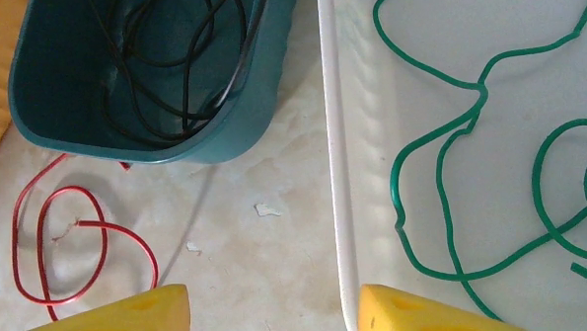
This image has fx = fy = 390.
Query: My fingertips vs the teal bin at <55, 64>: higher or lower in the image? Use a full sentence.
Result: The fingertips are lower in the image.
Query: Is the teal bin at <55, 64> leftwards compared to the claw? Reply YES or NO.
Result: YES.
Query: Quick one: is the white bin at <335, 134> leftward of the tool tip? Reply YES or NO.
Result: NO.
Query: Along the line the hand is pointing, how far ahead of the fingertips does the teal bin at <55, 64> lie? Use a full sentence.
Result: The approach depth from the fingertips to the teal bin at <55, 64> is about 18.2 cm.
